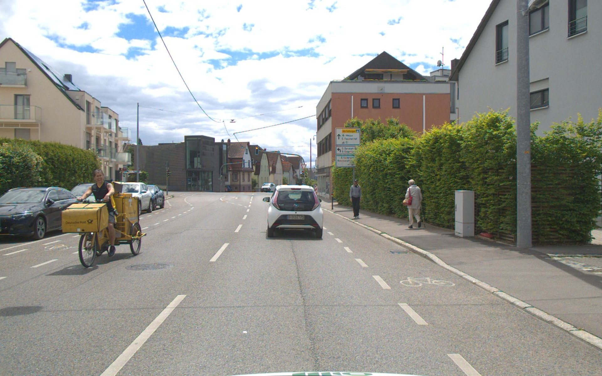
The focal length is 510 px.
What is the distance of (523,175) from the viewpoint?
1116 cm

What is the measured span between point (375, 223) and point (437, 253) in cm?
846

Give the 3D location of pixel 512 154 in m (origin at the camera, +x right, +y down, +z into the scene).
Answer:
(4.78, -0.66, 11.70)

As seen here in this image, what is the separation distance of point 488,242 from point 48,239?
489 inches

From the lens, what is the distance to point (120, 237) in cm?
1044

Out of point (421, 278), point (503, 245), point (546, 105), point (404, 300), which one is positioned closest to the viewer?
point (404, 300)

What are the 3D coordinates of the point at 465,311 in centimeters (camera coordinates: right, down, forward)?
(200, 151, 635)

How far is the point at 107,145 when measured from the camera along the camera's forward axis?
54314 millimetres

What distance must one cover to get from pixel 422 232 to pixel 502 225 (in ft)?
10.5

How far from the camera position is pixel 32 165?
2125cm

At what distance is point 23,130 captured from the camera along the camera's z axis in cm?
4200

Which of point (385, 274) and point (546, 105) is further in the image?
point (546, 105)

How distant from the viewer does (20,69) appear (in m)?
42.6

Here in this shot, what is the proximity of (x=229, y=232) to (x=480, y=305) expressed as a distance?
10.6 meters

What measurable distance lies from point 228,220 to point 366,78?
1283 inches

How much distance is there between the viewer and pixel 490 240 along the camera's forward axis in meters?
12.6

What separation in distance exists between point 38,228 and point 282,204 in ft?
23.4

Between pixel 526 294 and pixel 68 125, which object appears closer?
pixel 526 294

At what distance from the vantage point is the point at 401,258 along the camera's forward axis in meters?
10.7

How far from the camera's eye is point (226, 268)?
926 centimetres

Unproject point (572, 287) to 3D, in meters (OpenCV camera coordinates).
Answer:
(3.94, 1.45, 7.50)

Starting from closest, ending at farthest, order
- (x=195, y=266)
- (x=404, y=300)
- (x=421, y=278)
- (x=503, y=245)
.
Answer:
(x=404, y=300)
(x=421, y=278)
(x=195, y=266)
(x=503, y=245)

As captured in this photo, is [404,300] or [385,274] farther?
[385,274]
